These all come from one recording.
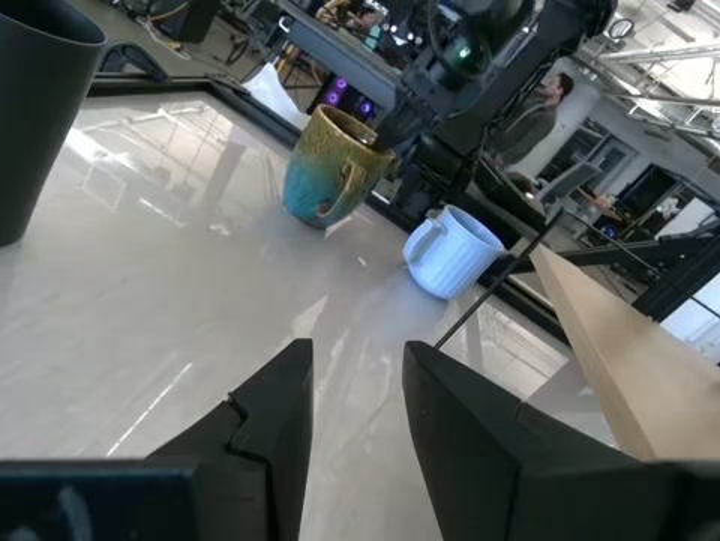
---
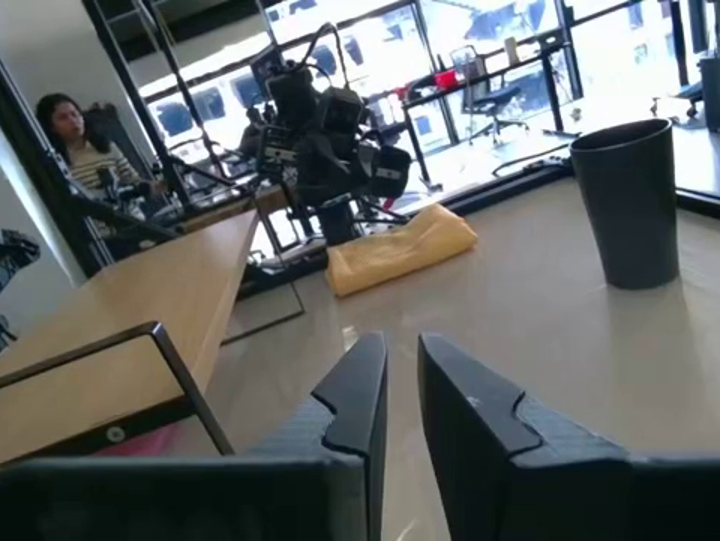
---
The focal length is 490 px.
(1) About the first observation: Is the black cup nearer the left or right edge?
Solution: left
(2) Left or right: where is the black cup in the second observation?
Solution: right
